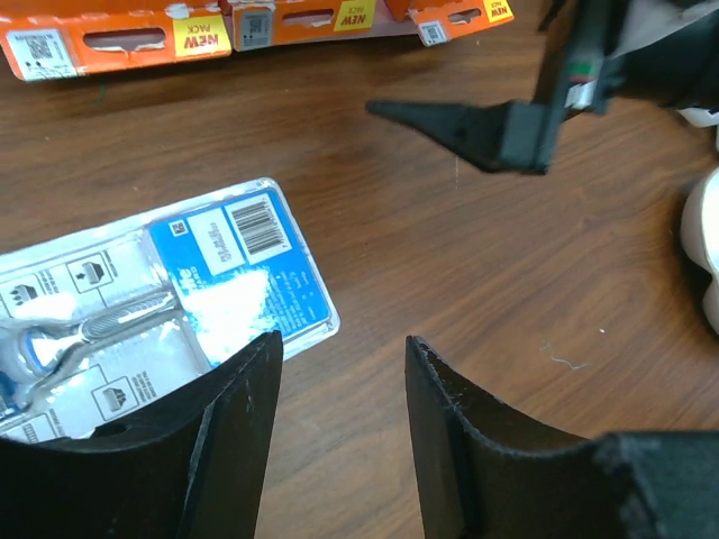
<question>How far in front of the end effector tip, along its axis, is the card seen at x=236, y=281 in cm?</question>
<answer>6.7 cm</answer>
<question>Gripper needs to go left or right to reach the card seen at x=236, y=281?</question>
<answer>left</answer>
